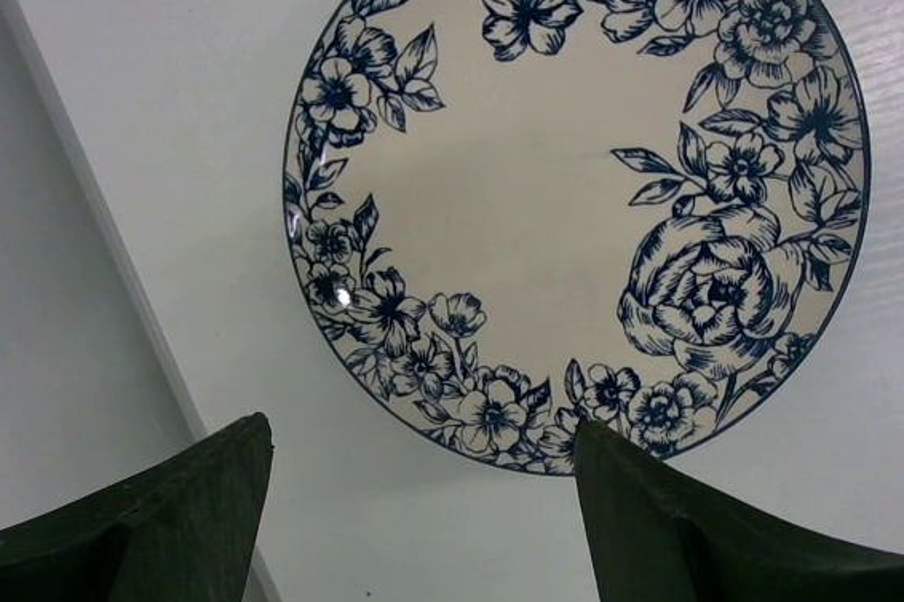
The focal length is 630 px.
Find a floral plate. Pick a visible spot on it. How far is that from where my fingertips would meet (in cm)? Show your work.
Where the fingertips would meet: at (421, 433), depth ≈ 14.9 cm
Floral plate: at (577, 190), depth ≈ 24.7 cm
Forward = object depth - fingertip depth = 24.7 - 14.9 = 9.8 cm
Right of the fingertips ≈ 5.7 cm
Down from the fingertips ≈ -8.3 cm
Straight-line distance = sqrt(forward^2 + right^2 + down^2) = sqrt(9.8^2 + 5.7^2 + (-8.3)^2) = 14.1 cm
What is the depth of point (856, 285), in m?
0.228
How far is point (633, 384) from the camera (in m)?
0.256
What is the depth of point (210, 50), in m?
0.275
